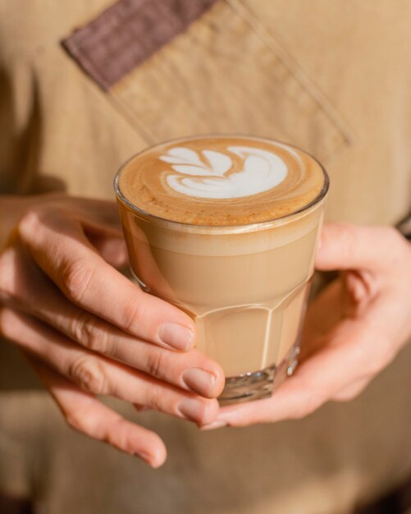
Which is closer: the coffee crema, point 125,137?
The coffee crema.
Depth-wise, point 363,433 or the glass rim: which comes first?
The glass rim.
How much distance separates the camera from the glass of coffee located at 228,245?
0.311 m.
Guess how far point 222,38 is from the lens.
0.432 m.
